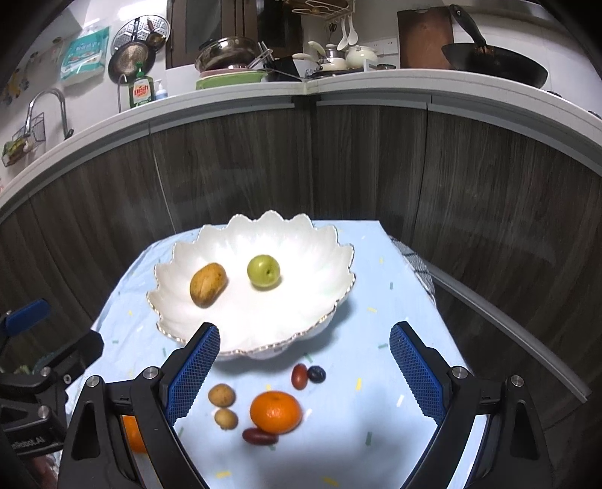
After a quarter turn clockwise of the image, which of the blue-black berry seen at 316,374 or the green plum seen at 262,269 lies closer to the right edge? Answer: The green plum.
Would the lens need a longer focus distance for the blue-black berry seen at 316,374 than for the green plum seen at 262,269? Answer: No.
